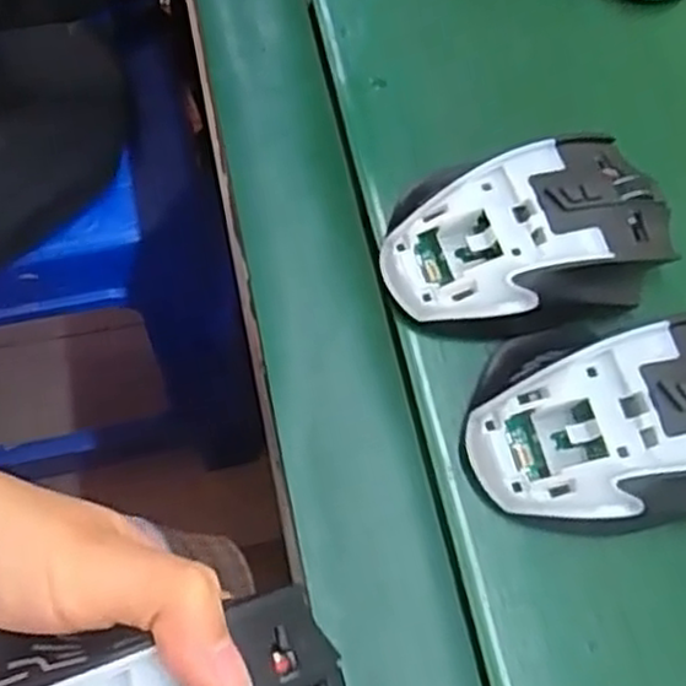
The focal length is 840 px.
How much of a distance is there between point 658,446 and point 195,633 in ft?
0.56

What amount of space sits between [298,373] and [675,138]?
65.9cm

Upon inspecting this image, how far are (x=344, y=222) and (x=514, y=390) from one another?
0.09 metres

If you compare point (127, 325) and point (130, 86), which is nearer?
point (130, 86)

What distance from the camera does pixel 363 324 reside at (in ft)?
1.05

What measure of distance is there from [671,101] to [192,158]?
0.52 meters

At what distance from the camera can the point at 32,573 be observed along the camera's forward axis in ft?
0.67

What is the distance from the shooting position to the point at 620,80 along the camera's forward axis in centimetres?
84.5

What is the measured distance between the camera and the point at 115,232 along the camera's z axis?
54.3 centimetres

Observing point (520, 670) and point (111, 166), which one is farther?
point (111, 166)

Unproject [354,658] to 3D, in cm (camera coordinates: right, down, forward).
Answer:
(0.2, 10.0, 28.6)

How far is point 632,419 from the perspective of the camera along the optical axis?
302 mm

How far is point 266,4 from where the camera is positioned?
0.37 meters

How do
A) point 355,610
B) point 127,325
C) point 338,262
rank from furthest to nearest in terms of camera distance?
1. point 127,325
2. point 338,262
3. point 355,610

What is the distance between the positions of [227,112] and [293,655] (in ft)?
0.72

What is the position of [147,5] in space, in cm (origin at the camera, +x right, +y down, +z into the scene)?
(-14.9, -25.8, 60.4)

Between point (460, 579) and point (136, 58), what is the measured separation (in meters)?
0.42

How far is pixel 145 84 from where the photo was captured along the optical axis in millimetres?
565

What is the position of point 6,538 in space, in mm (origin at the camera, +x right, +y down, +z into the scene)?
(-84, 48, 206)

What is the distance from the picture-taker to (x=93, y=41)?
551 millimetres

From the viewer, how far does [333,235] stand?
0.34 m

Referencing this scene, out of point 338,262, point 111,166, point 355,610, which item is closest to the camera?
point 355,610
